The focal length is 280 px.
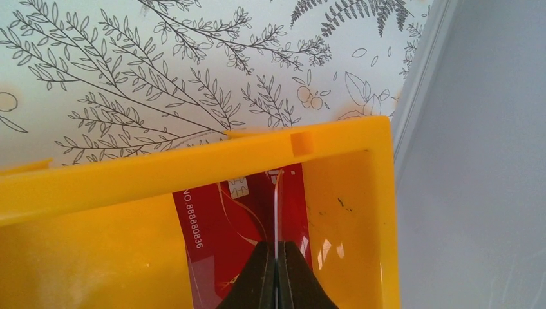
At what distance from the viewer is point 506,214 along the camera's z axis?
0.184 meters

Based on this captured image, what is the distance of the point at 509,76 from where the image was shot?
0.211 m

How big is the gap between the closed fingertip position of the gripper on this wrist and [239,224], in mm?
42

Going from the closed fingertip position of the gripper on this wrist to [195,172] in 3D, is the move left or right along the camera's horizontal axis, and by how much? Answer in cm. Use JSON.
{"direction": "left", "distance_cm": 2.2}

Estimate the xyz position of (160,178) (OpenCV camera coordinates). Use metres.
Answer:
(-0.027, 0.005, 0.067)

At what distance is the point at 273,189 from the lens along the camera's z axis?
0.128m

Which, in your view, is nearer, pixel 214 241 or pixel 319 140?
pixel 319 140

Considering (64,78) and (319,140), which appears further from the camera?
(64,78)

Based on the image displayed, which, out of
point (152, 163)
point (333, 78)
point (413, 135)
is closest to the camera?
point (152, 163)

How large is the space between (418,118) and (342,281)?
171 millimetres

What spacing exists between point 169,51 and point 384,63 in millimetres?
139

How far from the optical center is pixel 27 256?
11.9 cm

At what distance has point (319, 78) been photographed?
170 mm

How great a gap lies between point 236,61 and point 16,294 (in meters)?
0.147

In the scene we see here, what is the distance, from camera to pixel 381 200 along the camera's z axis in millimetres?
95

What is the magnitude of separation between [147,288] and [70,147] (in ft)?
0.255

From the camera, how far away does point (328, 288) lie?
13.2 centimetres

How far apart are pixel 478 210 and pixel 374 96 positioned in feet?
0.371

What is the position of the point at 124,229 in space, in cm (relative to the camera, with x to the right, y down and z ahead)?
(-7.2, 3.5, 13.3)

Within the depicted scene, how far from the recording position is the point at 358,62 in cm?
18.1

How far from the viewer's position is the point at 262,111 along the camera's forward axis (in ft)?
0.518

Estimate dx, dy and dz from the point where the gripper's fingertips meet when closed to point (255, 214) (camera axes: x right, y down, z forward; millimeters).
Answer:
(-11, -7, 35)

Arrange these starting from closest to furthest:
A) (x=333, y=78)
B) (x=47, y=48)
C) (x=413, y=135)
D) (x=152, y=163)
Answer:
(x=152, y=163) < (x=47, y=48) < (x=333, y=78) < (x=413, y=135)

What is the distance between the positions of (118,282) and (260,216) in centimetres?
7.8

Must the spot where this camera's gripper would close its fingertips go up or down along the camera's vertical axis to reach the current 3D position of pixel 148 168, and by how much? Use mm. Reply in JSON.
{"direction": "up", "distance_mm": 31}

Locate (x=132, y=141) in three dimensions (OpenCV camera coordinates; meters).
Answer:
(-0.068, -0.007, 0.133)

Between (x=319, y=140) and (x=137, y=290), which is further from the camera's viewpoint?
(x=137, y=290)
